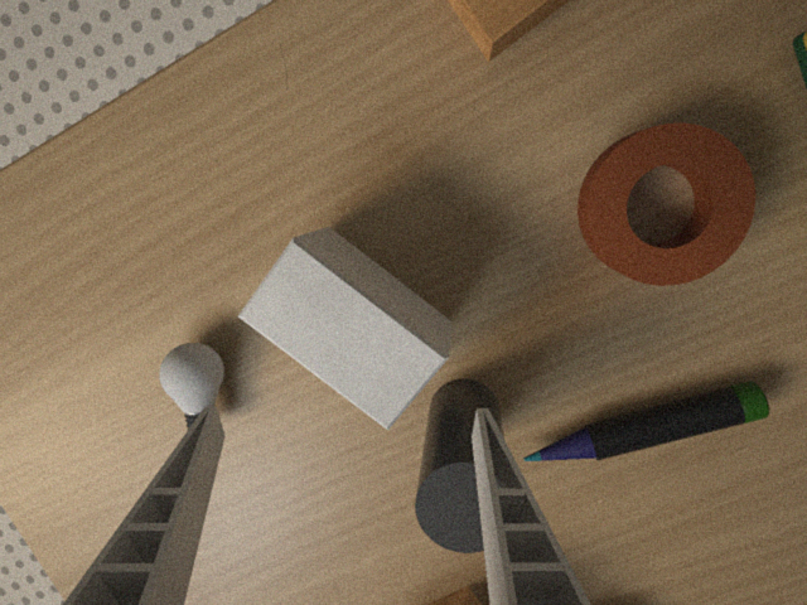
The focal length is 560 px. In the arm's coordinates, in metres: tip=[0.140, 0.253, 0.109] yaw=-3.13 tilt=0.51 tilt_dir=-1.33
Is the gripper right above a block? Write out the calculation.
Block: at (351, 324)
Spot straight below the gripper: (381, 353)
Offset right in the picture ≈ -0.011 m
Offset up in the picture ≈ 0.010 m
Picture right, in the arm's axes = (cos(yaw), sin(yaw)) = (cos(-3.13), sin(-3.13)) = (-1.000, -0.012)
Picture up, in the arm's axes = (-sin(yaw), cos(yaw)) = (0.012, -1.000)
Move = offset right × picture right + offset up × picture up = -0.011 × (-1.000, -0.012) + 0.010 × (0.012, -1.000) = (0.011, -0.010) m
Goal = tip + move = (0.140, 0.253) + (0.011, -0.010) = (0.151, 0.243) m
Distance to move = √(0.011² + (-0.010)²) = 0.015 m
Lined up (within 0.02 m)? 0.015 < 0.02, so yes
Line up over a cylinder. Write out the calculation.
Cylinder: at (453, 466)
Spot straight below the gripper: (381, 353)
Offset right in the picture ≈ 0.027 m
Offset up in the picture ≈ -0.029 m
Picture right, in the arm's axes = (cos(yaw), sin(yaw)) = (cos(-3.13), sin(-3.13)) = (-1.000, -0.012)
Picture up, in the arm's axes = (-sin(yaw), cos(yaw)) = (0.012, -1.000)
Move = offset right × picture right + offset up × picture up = 0.027 × (-1.000, -0.012) + (-0.029) × (0.012, -1.000) = (-0.027, 0.029) m
Goal = tip + move = (0.140, 0.253) + (-0.027, 0.029) = (0.113, 0.282) m
Distance to move = √((-0.027)² + 0.029²) = 0.040 m
Lined up before the move (within 0.02 m)? 0.040 ≥ 0.02, so no
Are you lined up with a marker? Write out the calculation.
Marker: at (661, 424)
Spot straight below the gripper: (381, 353)
Offset right in the picture ≈ 0.113 m
Offset up in the picture ≈ -0.038 m
Picture right, in the arm's axes = (cos(yaw), sin(yaw)) = (cos(-3.13), sin(-3.13)) = (-1.000, -0.012)
Picture up, in the arm's axes = (-sin(yaw), cos(yaw)) = (0.012, -1.000)
Move = offset right × picture right + offset up × picture up = 0.113 × (-1.000, -0.012) + (-0.038) × (0.012, -1.000) = (-0.113, 0.037) m
Goal = tip + move = (0.140, 0.253) + (-0.113, 0.037) = (0.027, 0.290) m
Distance to move = √((-0.113)² + 0.037²) = 0.119 m
Lined up (within 0.02 m)? 0.119 ≥ 0.02, so no
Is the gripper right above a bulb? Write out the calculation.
Bulb: at (192, 378)
Spot straight below the gripper: (381, 353)
Offset right in the picture ≈ -0.086 m
Offset up in the picture ≈ -0.025 m
Picture right, in the arm's axes = (cos(yaw), sin(yaw)) = (cos(-3.13), sin(-3.13)) = (-1.000, -0.012)
Picture up, in the arm's axes = (-sin(yaw), cos(yaw)) = (0.012, -1.000)
Move = offset right × picture right + offset up × picture up = -0.086 × (-1.000, -0.012) + (-0.025) × (0.012, -1.000) = (0.086, 0.026) m
Goal = tip + move = (0.140, 0.253) + (0.086, 0.026) = (0.226, 0.279) m
Distance to move = √(0.086² + 0.026²) = 0.090 m
Lined up (within 0.02 m)? 0.090 ≥ 0.02, so no
